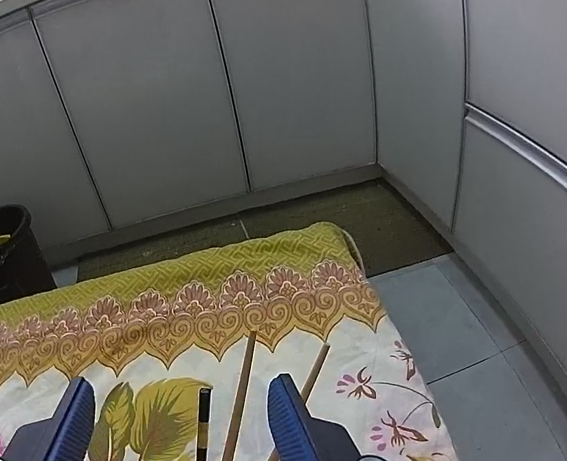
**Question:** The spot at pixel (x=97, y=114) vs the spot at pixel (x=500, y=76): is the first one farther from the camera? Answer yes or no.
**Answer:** Yes

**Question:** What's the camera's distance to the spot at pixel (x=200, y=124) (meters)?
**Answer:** The depth is 1.042 meters.

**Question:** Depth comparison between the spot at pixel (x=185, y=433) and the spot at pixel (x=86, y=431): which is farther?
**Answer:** The spot at pixel (x=185, y=433) sits farther back.

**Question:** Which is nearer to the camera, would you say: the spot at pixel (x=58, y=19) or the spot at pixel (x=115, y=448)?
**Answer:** That's the spot at pixel (x=115, y=448).

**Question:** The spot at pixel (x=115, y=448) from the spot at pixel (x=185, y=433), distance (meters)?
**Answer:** Looks like 0.077 meters.

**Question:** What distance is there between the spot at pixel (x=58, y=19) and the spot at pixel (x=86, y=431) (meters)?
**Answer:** About 0.977 meters apart.

